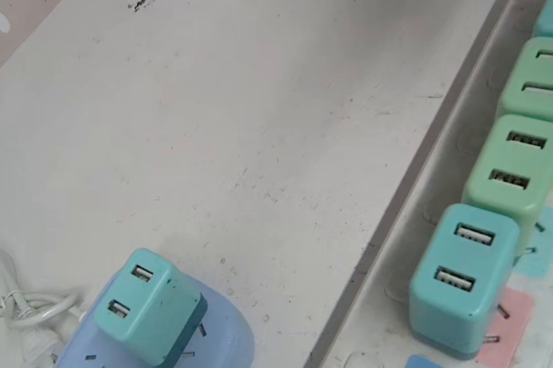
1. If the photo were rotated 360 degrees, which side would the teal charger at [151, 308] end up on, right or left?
Left
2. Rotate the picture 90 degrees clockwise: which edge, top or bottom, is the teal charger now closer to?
Top
